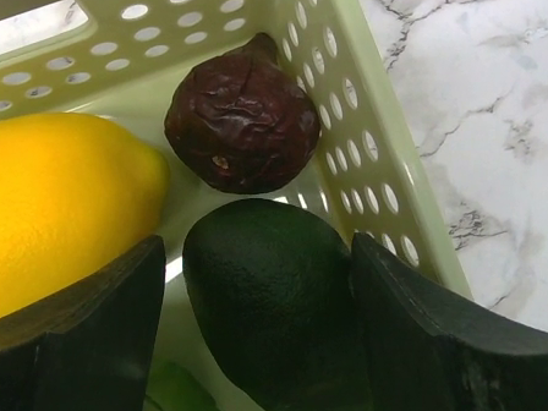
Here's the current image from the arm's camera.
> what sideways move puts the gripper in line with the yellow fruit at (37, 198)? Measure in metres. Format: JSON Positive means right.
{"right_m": -0.058}
